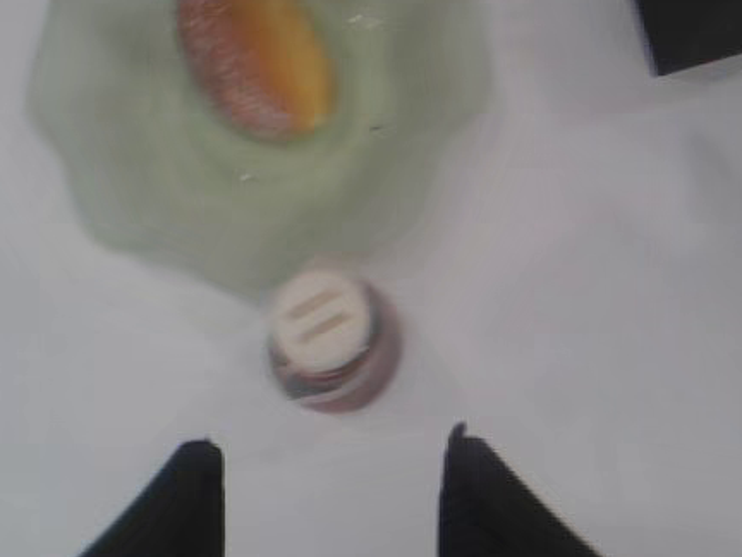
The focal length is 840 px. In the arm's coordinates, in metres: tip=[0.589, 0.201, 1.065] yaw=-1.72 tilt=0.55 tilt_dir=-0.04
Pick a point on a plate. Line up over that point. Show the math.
Plate: at (109, 117)
Spot straight below the gripper: (365, 449)
Error right in the image: about -0.128 m
Error up in the image: about 0.164 m
Image right, in the arm's axes = (cos(yaw), sin(yaw)) = (cos(-1.72), sin(-1.72)) = (-0.149, -0.989)
Image up, in the arm's axes = (-sin(yaw), cos(yaw)) = (0.989, -0.149)
Move = error right * image right + error up * image up = -0.128 * (-0.149, -0.989) + 0.164 * (0.989, -0.149) = (0.181, 0.102) m
Target = tip + move = (0.589, 0.201) + (0.181, 0.102) = (0.770, 0.303) m
Length of the move = sqrt(0.181^2 + 0.102^2) = 0.208 m
Already lined up (within 0.02 m)? 0.208 >= 0.02, so no
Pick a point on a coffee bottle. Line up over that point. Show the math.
Coffee bottle: at (332, 342)
Spot straight below the gripper: (365, 449)
Error right in the image: about -0.007 m
Error up in the image: about 0.036 m
Image right, in the arm's axes = (cos(yaw), sin(yaw)) = (cos(-1.72), sin(-1.72)) = (-0.149, -0.989)
Image up, in the arm's axes = (-sin(yaw), cos(yaw)) = (0.989, -0.149)
Move = error right * image right + error up * image up = -0.007 * (-0.149, -0.989) + 0.036 * (0.989, -0.149) = (0.037, 0.002) m
Target = tip + move = (0.589, 0.201) + (0.037, 0.002) = (0.626, 0.203) m
Length of the move = sqrt(0.037^2 + 0.002^2) = 0.037 m
Already lined up (within 0.02 m)? 0.037 >= 0.02, so no
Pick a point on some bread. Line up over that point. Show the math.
Bread: at (249, 28)
Spot straight below the gripper: (365, 449)
Error right in the image: about -0.051 m
Error up in the image: about 0.193 m
Image right, in the arm's axes = (cos(yaw), sin(yaw)) = (cos(-1.72), sin(-1.72)) = (-0.149, -0.989)
Image up, in the arm's axes = (-sin(yaw), cos(yaw)) = (0.989, -0.149)
Move = error right * image right + error up * image up = -0.051 * (-0.149, -0.989) + 0.193 * (0.989, -0.149) = (0.198, 0.022) m
Target = tip + move = (0.589, 0.201) + (0.198, 0.022) = (0.787, 0.223) m
Length of the move = sqrt(0.198^2 + 0.022^2) = 0.199 m
Already lined up (within 0.02 m)? 0.199 >= 0.02, so no
